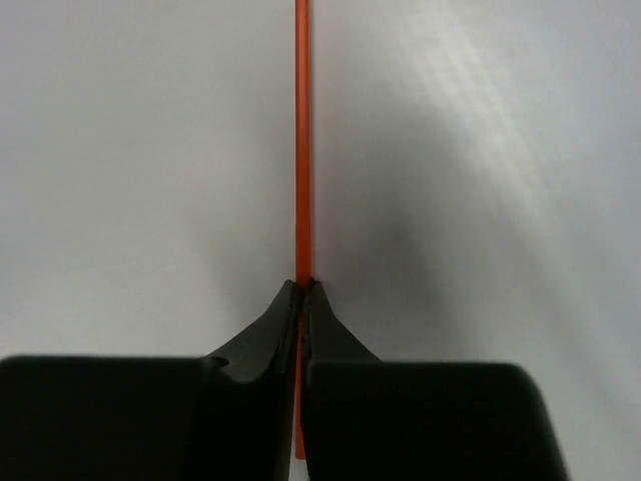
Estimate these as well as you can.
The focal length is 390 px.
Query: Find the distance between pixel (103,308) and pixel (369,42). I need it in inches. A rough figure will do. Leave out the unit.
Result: 6
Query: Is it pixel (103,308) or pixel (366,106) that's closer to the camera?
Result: pixel (366,106)
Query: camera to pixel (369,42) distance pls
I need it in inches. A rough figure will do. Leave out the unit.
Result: 5
